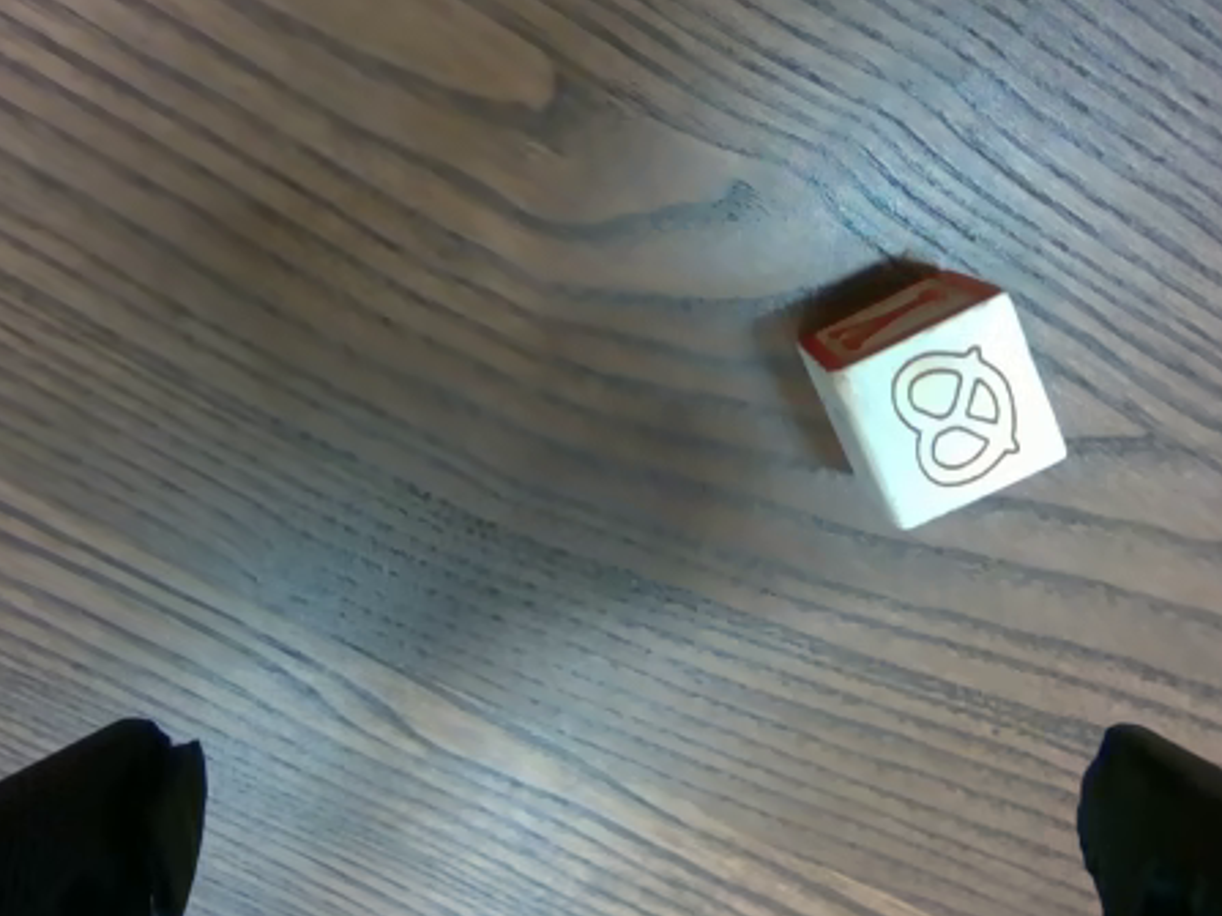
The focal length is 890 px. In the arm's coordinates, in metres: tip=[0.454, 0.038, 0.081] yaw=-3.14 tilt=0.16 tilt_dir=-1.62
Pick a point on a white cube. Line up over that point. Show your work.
White cube: pixel (925, 373)
Going straight down, the gripper lands at: (602, 505)
Error right in the image ~ 0.050 m
Error up in the image ~ 0.034 m
Image right, in the arm's axes = (cos(yaw), sin(yaw)) = (cos(-3.14), sin(-3.14)) = (-1.000, -0.002)
Image up, in the arm's axes = (-sin(yaw), cos(yaw)) = (0.002, -1.000)
Move = error right * image right + error up * image up = 0.050 * (-1.000, -0.002) + 0.034 * (0.002, -1.000) = (-0.050, -0.034) m
Goal = tip + move = (0.454, 0.038) + (-0.050, -0.034) = (0.404, 0.004) m
Distance to move = sqrt((-0.050)**2 + (-0.034)**2) = 0.060 m
Lined up before moving (within 0.02 m)? 0.060 >= 0.02, so no
